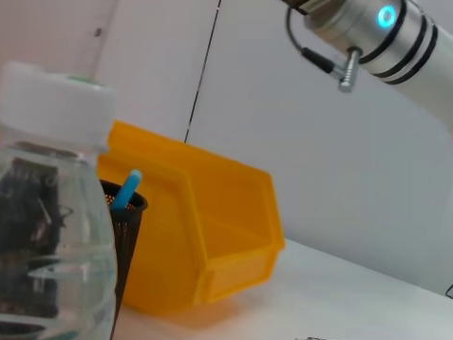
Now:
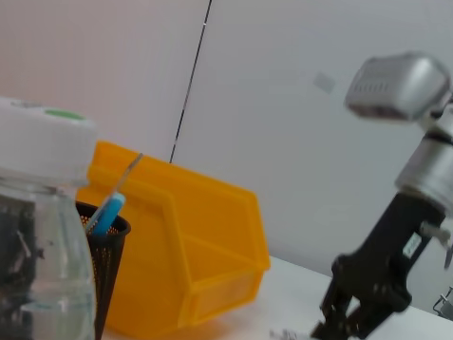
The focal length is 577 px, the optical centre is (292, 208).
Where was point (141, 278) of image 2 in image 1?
[158, 256]
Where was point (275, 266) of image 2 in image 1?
[291, 247]
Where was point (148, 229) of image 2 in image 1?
[164, 206]
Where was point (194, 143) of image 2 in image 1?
[208, 125]
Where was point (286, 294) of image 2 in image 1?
[300, 275]
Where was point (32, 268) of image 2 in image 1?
[55, 237]
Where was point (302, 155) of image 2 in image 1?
[317, 137]
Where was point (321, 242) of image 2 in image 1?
[335, 225]
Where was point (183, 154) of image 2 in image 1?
[198, 135]
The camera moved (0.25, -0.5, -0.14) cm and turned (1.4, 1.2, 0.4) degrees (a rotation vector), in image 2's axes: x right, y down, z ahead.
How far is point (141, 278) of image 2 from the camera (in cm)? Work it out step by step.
In image 1: (158, 256)
Lens distortion: small
Without the rotation = (158, 256) rotated by (-1.4, -1.2, -0.4) degrees = (145, 271)
Parallax in y = 271 - 278 = -7 px, too small to triangulate
Depth ~ 43.3 cm
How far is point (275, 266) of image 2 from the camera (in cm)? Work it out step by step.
In image 1: (291, 247)
Lens distortion: small
Without the rotation = (291, 247) rotated by (-1.4, -1.2, -0.4) degrees = (279, 261)
Parallax in y = 261 - 266 = -5 px, too small to triangulate
Depth ~ 77.7 cm
